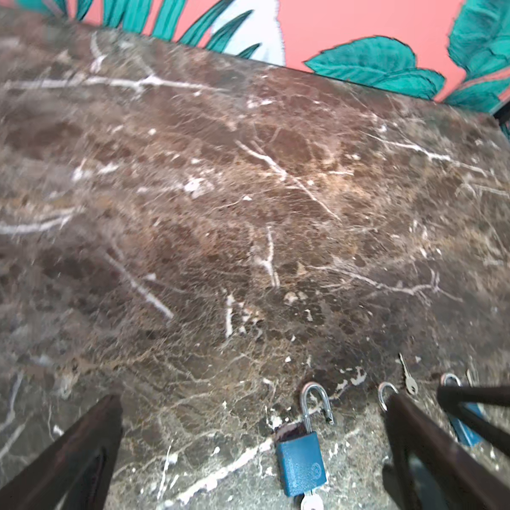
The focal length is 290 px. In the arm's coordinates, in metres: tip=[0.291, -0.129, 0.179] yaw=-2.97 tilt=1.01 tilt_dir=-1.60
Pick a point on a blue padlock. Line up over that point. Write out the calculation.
Blue padlock: pixel (302, 471)
Where the gripper would land: (183, 415)
Gap right in the image: about 0.097 m
Gap up in the image: about -0.038 m
Image right, in the arm's axes = (cos(yaw), sin(yaw)) = (cos(-2.97), sin(-2.97)) = (-0.985, -0.171)
Image up, in the arm's axes = (-sin(yaw), cos(yaw)) = (0.171, -0.985)
Move = gap right * image right + gap up * image up = 0.097 * (-0.985, -0.171) + (-0.038) * (0.171, -0.985) = (-0.102, 0.021) m
New position = tip + move = (0.291, -0.129) + (-0.102, 0.021) = (0.189, -0.108) m
Length of the move = sqrt((-0.102)^2 + 0.021^2) = 0.104 m
Lined up before moving (within 0.02 m)? 0.104 >= 0.02, so no
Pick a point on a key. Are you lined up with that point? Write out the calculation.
Key: pixel (407, 376)
Where the gripper would land: (183, 415)
Gap right in the image: about 0.234 m
Gap up in the image: about 0.034 m
Image right, in the arm's axes = (cos(yaw), sin(yaw)) = (cos(-2.97), sin(-2.97)) = (-0.985, -0.171)
Image up, in the arm's axes = (-sin(yaw), cos(yaw)) = (0.171, -0.985)
Move = gap right * image right + gap up * image up = 0.234 * (-0.985, -0.171) + 0.034 * (0.171, -0.985) = (-0.225, -0.074) m
New position = tip + move = (0.291, -0.129) + (-0.225, -0.074) = (0.066, -0.203) m
Length of the move = sqrt((-0.225)^2 + (-0.074)^2) = 0.237 m
Lined up (within 0.02 m)? 0.237 >= 0.02, so no
